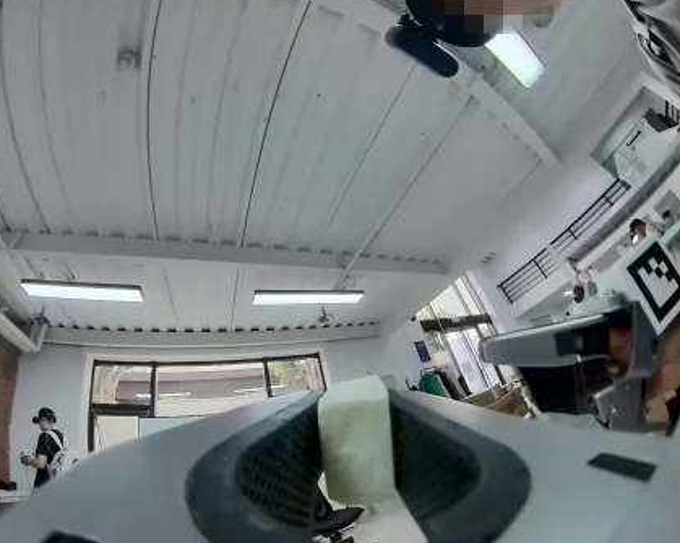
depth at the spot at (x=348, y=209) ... 2.2 metres
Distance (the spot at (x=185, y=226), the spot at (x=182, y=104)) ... 1.0 metres
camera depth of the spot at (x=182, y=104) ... 1.1 metres
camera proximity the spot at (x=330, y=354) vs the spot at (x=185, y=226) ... the spot at (x=185, y=226)
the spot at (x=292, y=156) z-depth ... 1.6 metres
